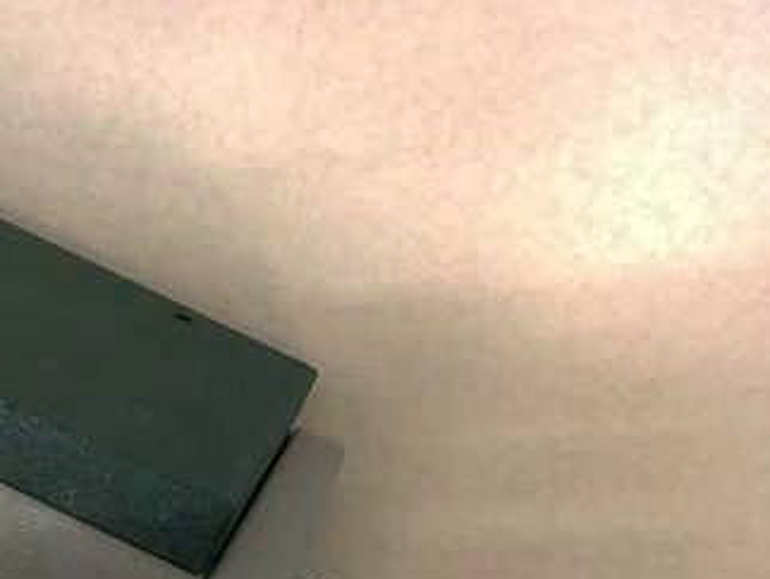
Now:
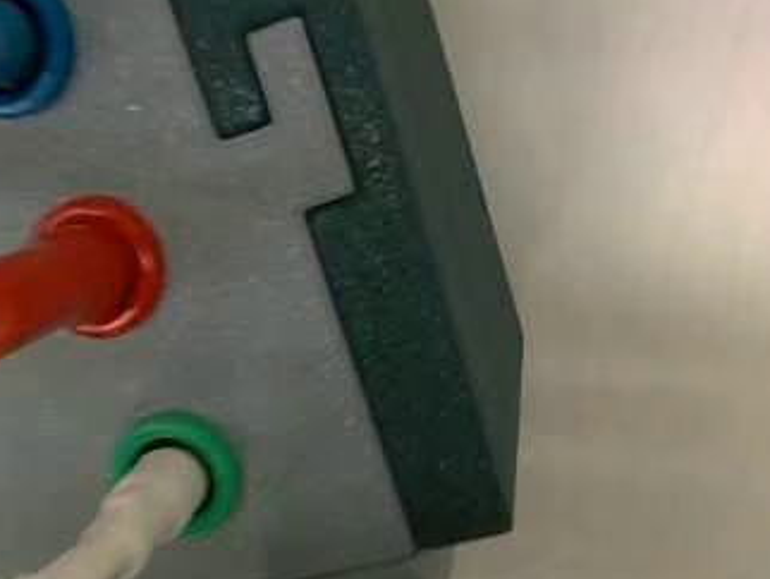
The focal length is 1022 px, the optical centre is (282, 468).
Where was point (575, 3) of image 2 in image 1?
hidden
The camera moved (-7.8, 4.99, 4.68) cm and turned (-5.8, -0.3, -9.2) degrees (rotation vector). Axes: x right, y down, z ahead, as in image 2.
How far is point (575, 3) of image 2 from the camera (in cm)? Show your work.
In image 1: hidden, so can't triangulate
Depth ≈ 16.0 cm
